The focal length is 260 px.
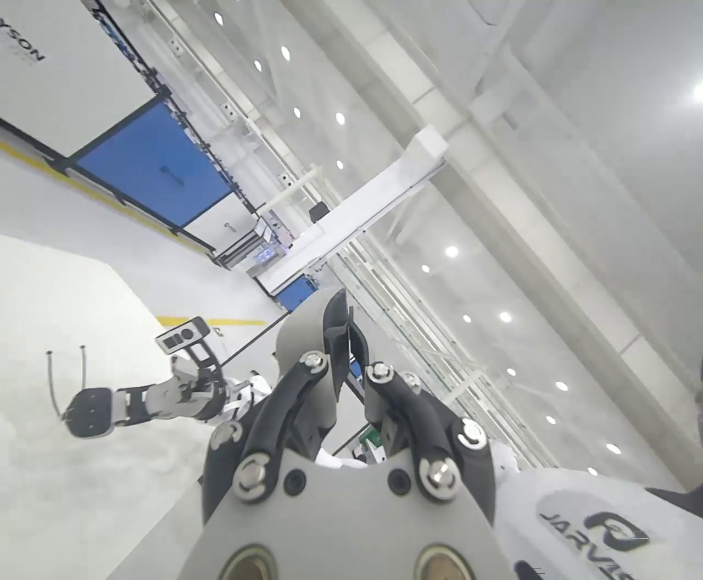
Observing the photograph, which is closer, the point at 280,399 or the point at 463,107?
the point at 280,399

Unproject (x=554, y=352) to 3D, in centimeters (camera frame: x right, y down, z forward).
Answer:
(281.3, 62.7, 331.3)

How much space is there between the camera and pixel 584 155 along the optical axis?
191.6 cm

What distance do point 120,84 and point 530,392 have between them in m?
6.027

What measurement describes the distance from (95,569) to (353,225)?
3.374 meters

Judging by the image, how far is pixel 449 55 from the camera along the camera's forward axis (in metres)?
2.283

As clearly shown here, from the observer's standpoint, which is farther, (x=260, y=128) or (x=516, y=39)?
(x=260, y=128)

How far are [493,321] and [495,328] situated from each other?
16.3cm

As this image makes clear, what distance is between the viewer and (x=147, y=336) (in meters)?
0.594

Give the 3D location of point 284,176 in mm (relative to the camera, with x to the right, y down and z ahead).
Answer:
(-1112, -2364, 4579)

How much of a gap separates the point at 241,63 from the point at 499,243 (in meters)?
5.349

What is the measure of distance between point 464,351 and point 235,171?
5.390m

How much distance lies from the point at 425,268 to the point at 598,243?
2489mm

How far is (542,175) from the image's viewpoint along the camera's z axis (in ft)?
7.525

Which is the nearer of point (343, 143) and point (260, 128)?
point (343, 143)

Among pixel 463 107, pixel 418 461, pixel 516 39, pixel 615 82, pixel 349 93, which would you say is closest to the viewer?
pixel 418 461

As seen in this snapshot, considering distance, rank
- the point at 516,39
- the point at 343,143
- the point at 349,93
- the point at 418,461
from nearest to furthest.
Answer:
the point at 418,461 < the point at 516,39 < the point at 349,93 < the point at 343,143

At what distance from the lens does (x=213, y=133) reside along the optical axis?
4.087 m

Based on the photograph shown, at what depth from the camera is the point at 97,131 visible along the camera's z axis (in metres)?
1.643

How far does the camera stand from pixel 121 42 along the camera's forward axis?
1379 millimetres

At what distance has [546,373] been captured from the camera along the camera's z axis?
3.628m

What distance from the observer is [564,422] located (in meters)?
3.806

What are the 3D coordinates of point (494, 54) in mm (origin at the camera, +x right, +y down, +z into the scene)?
(1227, -2069, 1972)
